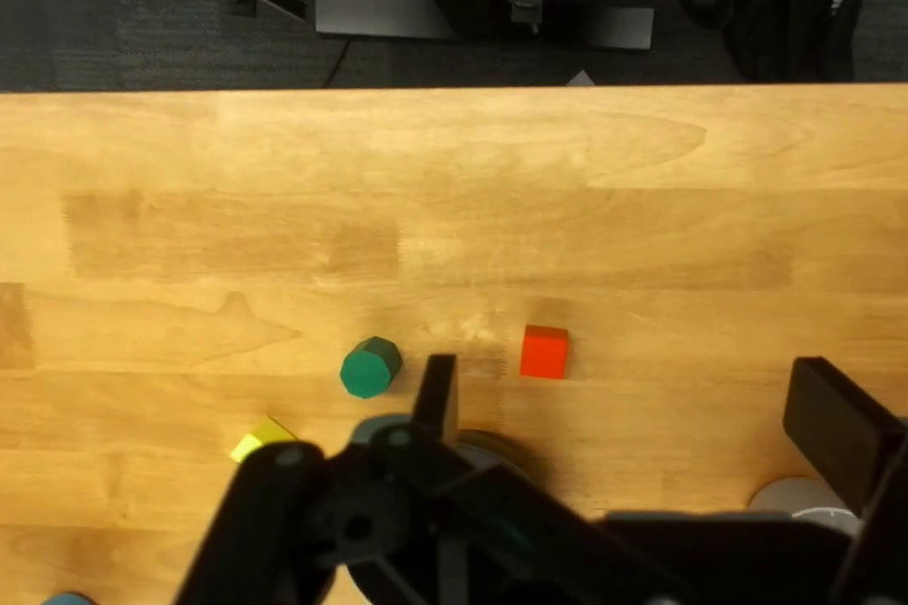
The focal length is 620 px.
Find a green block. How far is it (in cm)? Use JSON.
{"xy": [366, 373], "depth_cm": 46.6}
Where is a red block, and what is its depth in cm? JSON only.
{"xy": [544, 352], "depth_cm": 45.8}
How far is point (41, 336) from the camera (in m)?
0.524
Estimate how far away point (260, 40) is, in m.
1.259
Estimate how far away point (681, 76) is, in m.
1.205
